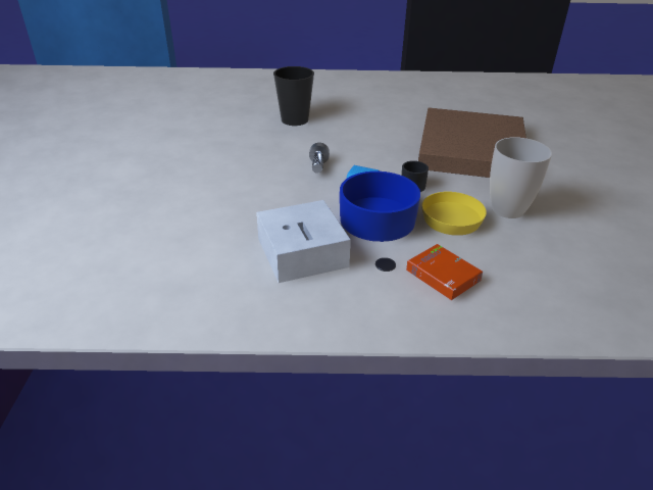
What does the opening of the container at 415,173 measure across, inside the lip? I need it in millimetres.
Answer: 32
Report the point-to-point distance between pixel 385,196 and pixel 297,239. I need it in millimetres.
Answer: 185
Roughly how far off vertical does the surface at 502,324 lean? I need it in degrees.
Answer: 90
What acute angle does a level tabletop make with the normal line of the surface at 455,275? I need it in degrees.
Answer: 90
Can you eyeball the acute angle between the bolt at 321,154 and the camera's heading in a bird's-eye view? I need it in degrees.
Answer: 2
